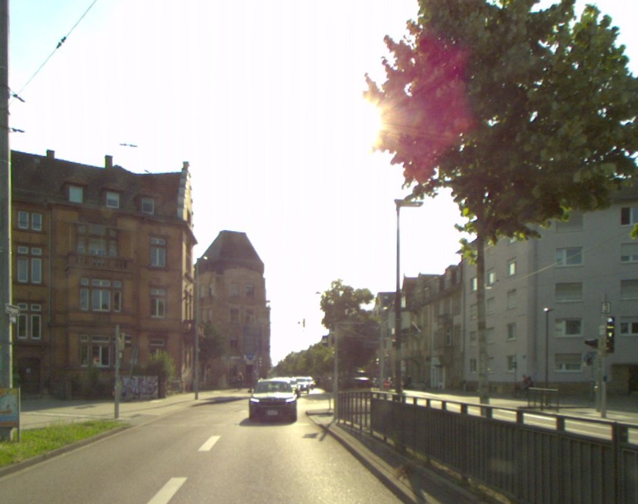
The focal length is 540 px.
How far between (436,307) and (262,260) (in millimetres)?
24235

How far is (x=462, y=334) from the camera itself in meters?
62.6

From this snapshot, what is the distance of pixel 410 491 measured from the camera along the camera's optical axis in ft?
22.3

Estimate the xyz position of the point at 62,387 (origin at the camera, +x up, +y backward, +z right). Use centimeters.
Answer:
(-736, -2825, -1450)

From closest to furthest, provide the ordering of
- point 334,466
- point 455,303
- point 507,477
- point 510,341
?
point 507,477, point 334,466, point 510,341, point 455,303

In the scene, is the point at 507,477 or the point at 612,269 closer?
the point at 507,477

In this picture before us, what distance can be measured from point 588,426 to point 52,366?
3054 centimetres

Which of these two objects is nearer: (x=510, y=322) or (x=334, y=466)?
(x=334, y=466)

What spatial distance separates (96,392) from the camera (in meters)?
29.4

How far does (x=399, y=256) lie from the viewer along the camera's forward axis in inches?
418

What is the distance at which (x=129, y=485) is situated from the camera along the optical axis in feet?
25.5

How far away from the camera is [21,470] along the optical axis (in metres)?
8.52

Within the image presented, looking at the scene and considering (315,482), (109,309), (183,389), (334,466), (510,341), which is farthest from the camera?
(510,341)

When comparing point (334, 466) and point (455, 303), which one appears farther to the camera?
point (455, 303)

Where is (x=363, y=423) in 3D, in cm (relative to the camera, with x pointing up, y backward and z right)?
(-404, -1257, 105)

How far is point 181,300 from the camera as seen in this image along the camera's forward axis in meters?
39.8

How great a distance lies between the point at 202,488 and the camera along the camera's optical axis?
754 cm

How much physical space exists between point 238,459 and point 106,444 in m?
4.74

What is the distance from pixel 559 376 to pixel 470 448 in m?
44.5

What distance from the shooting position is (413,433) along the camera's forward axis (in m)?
8.24

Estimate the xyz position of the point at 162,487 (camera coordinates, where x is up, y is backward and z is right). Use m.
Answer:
(-3.58, -7.62, -2.44)

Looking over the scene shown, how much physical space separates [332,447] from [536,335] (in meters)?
39.4

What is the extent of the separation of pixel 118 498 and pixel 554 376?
149 feet
